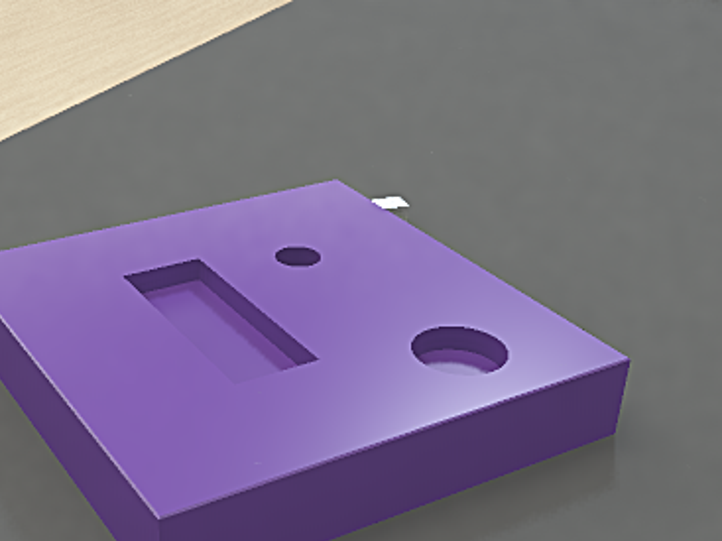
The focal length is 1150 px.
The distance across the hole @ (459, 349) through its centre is 2.6 cm.
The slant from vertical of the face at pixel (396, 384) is 90°.
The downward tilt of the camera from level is 26°.
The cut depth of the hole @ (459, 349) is 0.8 cm.
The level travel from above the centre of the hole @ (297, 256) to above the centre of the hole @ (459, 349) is 7.0 cm.
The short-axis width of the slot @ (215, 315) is 2.6 cm.
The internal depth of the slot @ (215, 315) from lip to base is 0.7 cm.
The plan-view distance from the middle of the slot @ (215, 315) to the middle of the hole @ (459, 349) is 6.9 cm.
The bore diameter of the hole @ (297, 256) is 1.4 cm.
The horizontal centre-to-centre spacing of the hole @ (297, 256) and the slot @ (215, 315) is 4.6 cm.
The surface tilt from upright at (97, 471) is 0°.
